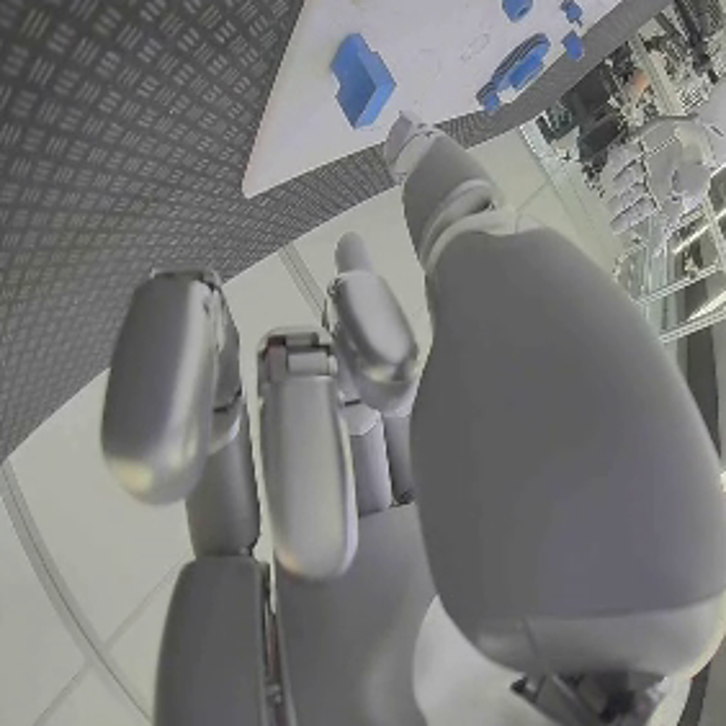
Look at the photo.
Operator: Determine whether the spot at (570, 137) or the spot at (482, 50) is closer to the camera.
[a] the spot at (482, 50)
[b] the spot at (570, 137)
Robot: [a] the spot at (482, 50)
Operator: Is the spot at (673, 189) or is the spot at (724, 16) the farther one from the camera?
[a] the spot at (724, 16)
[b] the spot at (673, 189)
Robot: [a] the spot at (724, 16)
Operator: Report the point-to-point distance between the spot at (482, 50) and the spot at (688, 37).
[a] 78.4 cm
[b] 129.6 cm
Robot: [a] 78.4 cm
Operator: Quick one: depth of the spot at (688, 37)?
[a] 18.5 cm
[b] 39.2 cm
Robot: [b] 39.2 cm
